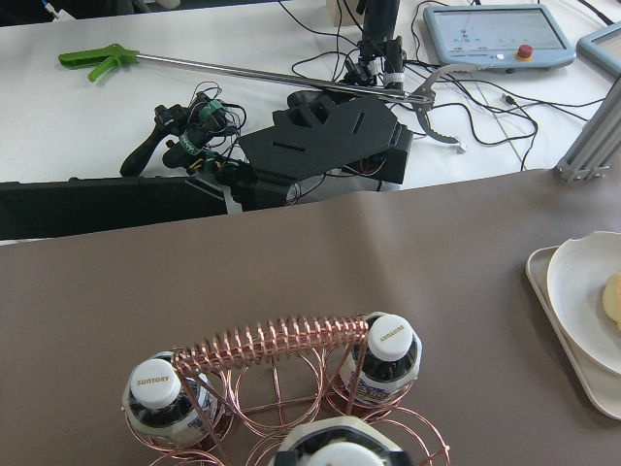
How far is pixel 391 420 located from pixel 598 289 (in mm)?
323

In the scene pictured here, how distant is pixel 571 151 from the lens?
653 millimetres

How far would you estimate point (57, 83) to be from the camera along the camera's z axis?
93.1 cm

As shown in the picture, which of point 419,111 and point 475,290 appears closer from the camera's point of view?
point 475,290

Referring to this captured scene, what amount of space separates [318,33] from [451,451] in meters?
0.917

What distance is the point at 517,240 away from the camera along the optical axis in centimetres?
62.0

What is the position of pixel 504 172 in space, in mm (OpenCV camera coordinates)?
(354, -116, 828)

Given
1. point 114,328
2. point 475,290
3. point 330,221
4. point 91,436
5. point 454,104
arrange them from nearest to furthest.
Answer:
point 91,436 < point 114,328 < point 475,290 < point 330,221 < point 454,104

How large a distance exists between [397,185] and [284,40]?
1.569ft

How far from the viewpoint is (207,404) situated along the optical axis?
34.4 cm

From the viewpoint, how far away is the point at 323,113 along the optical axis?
28.73 inches

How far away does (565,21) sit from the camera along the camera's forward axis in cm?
110.0

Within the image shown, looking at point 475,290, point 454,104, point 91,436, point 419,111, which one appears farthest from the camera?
point 454,104

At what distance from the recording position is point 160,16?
1070mm

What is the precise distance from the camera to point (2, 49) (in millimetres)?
987

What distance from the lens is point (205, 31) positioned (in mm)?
1043

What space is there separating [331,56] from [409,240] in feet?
1.875

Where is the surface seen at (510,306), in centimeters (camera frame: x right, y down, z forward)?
(25.1, 8.9, 56.7)

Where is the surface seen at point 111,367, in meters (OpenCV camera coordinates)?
(-0.227, 0.150, 0.512)

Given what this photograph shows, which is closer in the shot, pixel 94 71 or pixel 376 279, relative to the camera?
pixel 376 279

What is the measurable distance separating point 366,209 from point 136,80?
1.992ft

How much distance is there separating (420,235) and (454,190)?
9.9 centimetres

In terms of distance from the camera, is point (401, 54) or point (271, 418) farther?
point (401, 54)
